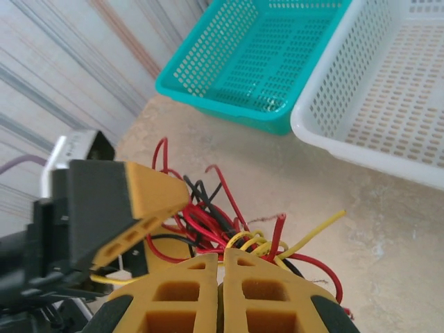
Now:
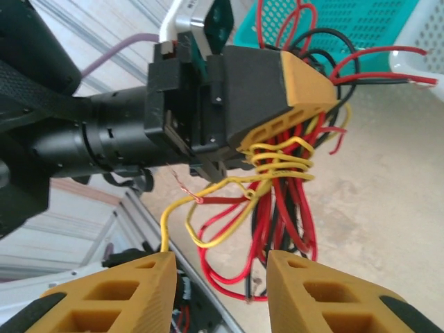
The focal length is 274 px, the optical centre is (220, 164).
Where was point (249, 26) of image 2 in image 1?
[171, 72]
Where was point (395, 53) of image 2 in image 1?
[295, 115]
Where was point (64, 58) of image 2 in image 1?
moved
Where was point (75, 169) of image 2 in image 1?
moved
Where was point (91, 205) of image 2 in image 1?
out of view
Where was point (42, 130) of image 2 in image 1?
out of view
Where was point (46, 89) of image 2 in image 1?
moved
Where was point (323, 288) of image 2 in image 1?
on the gripper
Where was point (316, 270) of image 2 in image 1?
on the gripper
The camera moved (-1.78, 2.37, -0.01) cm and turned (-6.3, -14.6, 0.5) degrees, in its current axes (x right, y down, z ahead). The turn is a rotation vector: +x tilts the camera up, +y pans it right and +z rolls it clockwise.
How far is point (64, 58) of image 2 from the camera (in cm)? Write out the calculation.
In image 1: it moved, so can't triangulate
Estimated depth ≈ 15.4 cm
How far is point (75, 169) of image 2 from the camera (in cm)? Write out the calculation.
In image 1: it moved, so can't triangulate
Estimated depth ≈ 18.4 cm
